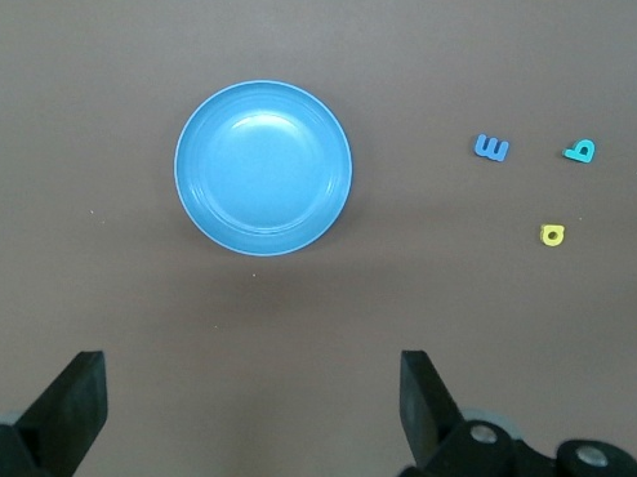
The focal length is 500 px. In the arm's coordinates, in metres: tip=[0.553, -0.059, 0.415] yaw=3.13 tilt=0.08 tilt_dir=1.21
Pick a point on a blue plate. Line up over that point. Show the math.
Blue plate: at (263, 169)
Going straight down, the gripper lands at: (287, 169)
Error right in the picture ≈ -0.026 m
Error up in the picture ≈ 0.001 m
Picture right, in the arm's axes = (cos(yaw), sin(yaw)) = (cos(3.13), sin(3.13)) = (-1.000, 0.012)
Picture up, in the arm's axes = (-sin(yaw), cos(yaw)) = (-0.012, -1.000)
Move = error right × picture right + error up × picture up = -0.026 × (-1.000, 0.012) + 0.001 × (-0.012, -1.000) = (0.026, -0.001) m
New position = tip + move = (0.553, -0.059) + (0.026, -0.001) = (0.579, -0.060) m
Distance to move = √(0.026² + (-0.001)²) = 0.026 m
Lined up already (within 0.02 m)? 0.026 ≥ 0.02, so no
